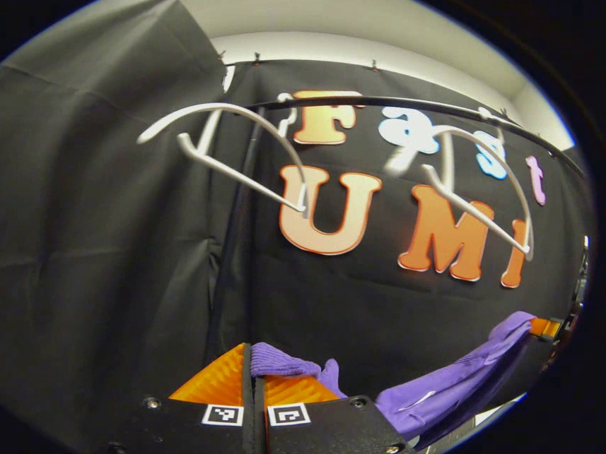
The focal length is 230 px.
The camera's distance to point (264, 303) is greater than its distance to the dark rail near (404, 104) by 52.7 centimetres.
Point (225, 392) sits 7.0 centimetres from the camera.
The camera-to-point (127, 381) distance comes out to 34.1 centimetres.
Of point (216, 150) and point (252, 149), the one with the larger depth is point (216, 150).
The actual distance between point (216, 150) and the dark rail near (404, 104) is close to 73.8 centimetres.
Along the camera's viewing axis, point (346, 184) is 70.6 centimetres out.
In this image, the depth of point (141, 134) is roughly 38.4 centimetres.
